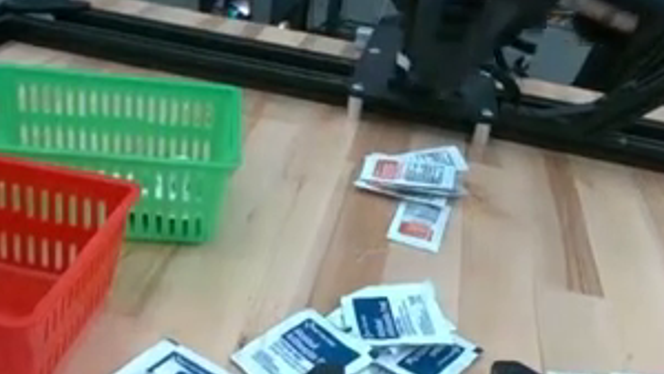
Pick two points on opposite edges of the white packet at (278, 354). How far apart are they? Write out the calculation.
Real span ≈ 5.5 cm
Endpoints: (239, 365), (350, 336)
Span in the image = √((350 − 239)² + (365 − 336)²) = 115 px
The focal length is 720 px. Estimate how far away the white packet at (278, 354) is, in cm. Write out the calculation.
Depth = focal length × real span ÷ span in the image = 720 × 5.5 ÷ 115 = 34.4 cm
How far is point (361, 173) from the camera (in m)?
0.52
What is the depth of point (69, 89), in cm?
44.3
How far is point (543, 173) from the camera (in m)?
0.56
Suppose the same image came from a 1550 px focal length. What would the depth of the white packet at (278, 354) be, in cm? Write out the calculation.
Depth = focal length × real span ÷ span in the image = 1550 × 5.5 ÷ 115 = 74.1 cm
